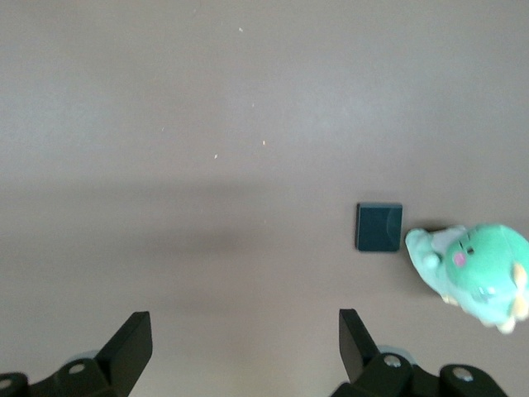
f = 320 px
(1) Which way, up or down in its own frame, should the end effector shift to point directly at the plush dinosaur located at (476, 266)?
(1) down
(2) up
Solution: 1
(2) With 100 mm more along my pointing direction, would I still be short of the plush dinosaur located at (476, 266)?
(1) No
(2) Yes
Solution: 2
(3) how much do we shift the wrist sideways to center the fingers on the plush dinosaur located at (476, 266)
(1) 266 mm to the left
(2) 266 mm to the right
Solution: 2
